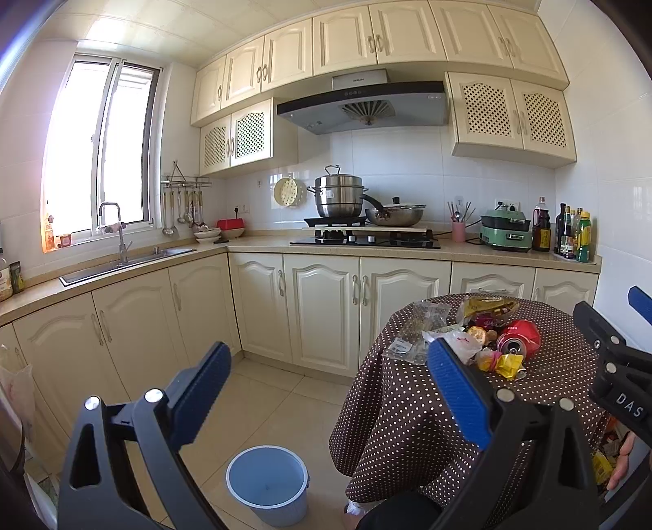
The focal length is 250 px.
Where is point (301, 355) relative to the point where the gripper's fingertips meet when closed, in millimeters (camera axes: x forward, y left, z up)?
(1268, 155, -451)

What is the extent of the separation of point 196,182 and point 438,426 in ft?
6.961

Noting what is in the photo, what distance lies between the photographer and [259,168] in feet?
5.760

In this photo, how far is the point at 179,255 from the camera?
44.22 inches

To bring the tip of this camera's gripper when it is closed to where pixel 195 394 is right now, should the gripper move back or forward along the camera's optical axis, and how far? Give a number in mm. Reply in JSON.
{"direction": "back", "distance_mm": 50}

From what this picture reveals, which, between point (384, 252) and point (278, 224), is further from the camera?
point (278, 224)

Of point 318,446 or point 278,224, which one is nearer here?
point 318,446

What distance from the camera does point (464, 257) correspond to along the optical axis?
3.045 ft

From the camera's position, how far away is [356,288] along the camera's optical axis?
1158mm

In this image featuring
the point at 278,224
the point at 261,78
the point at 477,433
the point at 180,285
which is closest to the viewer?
the point at 477,433

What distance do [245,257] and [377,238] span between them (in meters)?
0.744

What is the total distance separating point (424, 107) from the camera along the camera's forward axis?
1.045m

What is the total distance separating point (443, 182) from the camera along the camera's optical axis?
136.9 centimetres

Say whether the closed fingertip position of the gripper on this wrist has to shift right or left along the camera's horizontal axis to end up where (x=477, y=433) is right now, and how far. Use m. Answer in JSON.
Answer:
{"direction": "right", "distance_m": 0.056}

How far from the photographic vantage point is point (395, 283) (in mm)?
1079

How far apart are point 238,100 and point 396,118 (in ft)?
3.432

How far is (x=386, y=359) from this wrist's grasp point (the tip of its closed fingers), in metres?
0.331

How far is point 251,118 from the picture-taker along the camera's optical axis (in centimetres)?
145.8

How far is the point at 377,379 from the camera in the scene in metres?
0.470

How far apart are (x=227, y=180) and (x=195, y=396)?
90.74 inches

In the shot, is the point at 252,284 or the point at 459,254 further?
the point at 252,284

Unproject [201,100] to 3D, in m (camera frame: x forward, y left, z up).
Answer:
(1.458, 1.006, 1.361)

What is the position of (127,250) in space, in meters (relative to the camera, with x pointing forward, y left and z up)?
(1.153, 1.214, 0.128)

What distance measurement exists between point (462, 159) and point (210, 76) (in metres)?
1.972

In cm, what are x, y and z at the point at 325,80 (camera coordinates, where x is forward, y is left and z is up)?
(115.6, 1.5, 112.3)

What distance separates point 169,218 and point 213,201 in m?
0.467

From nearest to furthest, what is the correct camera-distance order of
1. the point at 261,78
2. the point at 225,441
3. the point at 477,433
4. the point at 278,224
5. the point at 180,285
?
1. the point at 477,433
2. the point at 225,441
3. the point at 180,285
4. the point at 261,78
5. the point at 278,224
